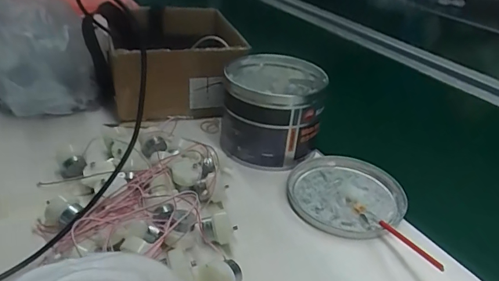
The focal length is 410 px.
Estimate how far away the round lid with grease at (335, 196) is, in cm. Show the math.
Endpoints: (288, 177), (404, 216)
Actual span ≈ 14.2 cm
Span in pixels = √((404 - 288)² + (216 - 177)²) = 122 px
Distance = focal length × actual span / span in pixels = 410 × 14.2 / 122 = 47.7 cm
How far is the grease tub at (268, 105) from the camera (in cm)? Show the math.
Endpoints: (273, 53), (273, 169)
Actual span ≈ 15.2 cm
Span in pixels = 169 - 53 = 116 px
Distance = focal length × actual span / span in pixels = 410 × 15.2 / 116 = 53.7 cm
